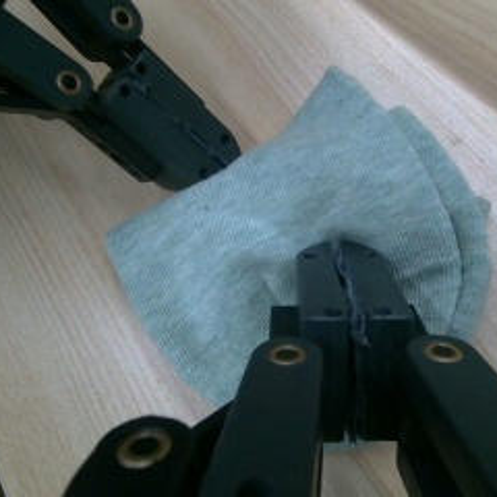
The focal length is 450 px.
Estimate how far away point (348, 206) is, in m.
0.091
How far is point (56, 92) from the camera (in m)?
0.093
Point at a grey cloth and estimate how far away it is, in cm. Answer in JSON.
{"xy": [355, 181], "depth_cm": 9.1}
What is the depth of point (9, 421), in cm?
12.8
